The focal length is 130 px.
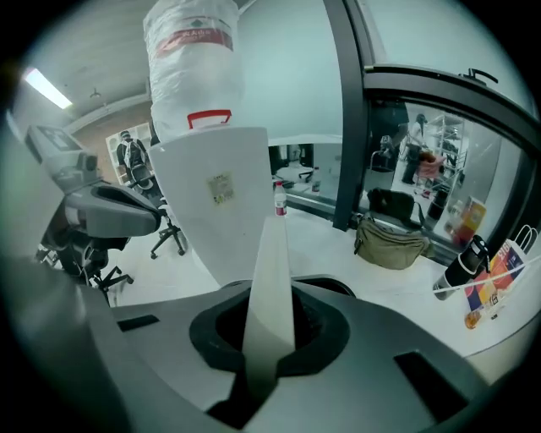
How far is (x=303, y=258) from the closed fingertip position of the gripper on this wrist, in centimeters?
43.2

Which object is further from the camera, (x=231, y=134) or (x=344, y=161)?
(x=344, y=161)

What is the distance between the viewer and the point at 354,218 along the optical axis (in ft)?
1.887

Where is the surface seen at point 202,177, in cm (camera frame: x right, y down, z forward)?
(-14.9, -8.6, 24.6)

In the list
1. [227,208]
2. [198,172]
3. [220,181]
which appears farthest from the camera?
[227,208]

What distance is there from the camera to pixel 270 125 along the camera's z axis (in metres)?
0.713

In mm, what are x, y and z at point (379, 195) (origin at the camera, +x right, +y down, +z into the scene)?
(623, -125, 611)

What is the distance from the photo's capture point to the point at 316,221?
0.688 meters

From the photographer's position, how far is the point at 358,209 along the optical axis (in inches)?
25.61

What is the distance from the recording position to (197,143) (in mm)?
213

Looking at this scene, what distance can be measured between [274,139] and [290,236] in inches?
24.30

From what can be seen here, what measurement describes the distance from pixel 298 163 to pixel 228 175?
0.784 meters

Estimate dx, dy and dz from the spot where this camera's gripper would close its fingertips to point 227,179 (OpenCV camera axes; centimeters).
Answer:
(-9.8, -14.2, 18.0)

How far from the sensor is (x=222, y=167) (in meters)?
0.267

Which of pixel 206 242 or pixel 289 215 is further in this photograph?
pixel 289 215

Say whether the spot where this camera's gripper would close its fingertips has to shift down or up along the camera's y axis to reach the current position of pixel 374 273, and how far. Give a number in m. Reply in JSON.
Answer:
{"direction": "down", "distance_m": 0.157}

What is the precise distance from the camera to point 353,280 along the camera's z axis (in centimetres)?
38.1

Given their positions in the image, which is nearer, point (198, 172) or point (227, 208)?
point (198, 172)

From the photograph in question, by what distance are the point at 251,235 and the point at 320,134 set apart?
58.0cm

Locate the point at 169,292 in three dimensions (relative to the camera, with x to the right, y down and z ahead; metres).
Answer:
(-0.788, 0.576, 0.739)

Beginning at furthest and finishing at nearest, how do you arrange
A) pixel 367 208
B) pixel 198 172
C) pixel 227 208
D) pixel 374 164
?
pixel 367 208 > pixel 374 164 > pixel 227 208 > pixel 198 172

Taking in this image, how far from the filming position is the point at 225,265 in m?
0.367

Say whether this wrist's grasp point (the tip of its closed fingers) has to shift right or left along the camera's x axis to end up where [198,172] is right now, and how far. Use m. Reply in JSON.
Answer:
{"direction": "left", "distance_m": 0.147}

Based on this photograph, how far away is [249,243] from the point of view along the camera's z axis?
0.407m

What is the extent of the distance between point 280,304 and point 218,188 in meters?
0.276

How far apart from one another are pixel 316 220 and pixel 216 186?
57.2 centimetres

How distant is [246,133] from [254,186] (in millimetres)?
138
